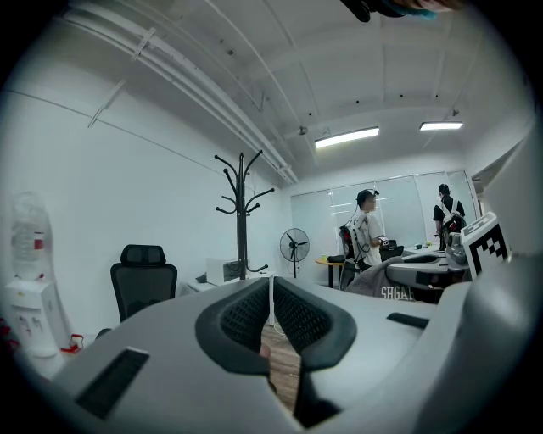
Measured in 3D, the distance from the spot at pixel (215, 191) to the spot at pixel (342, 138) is 2441 mm.
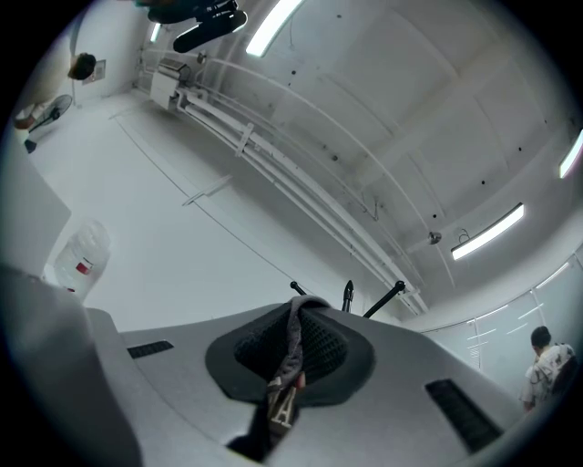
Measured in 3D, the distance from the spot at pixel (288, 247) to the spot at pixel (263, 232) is 332 mm.
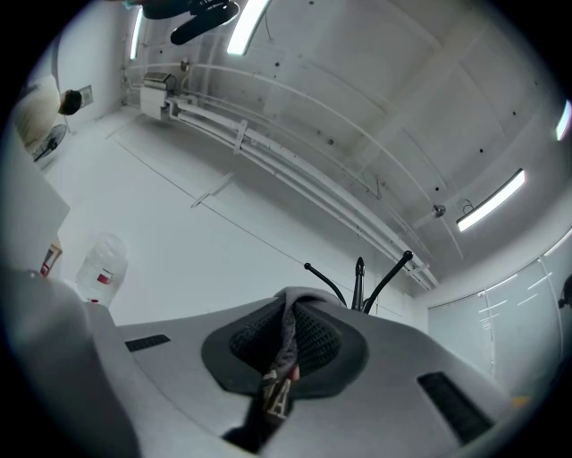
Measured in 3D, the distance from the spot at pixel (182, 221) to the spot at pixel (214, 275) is 591 mm.
